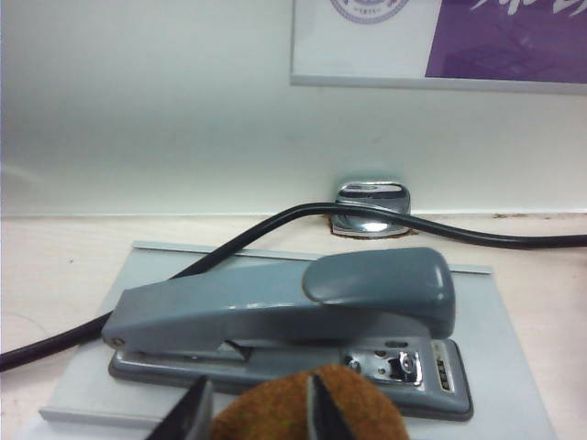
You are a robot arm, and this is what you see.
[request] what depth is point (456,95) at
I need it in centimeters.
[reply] 20 cm.
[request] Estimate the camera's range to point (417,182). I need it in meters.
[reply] 0.23 m.
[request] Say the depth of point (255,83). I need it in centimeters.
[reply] 19 cm.
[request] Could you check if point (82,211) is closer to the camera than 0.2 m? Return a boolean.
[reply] False
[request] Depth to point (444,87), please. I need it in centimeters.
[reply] 20 cm.
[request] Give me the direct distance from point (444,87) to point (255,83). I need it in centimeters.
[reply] 9 cm.
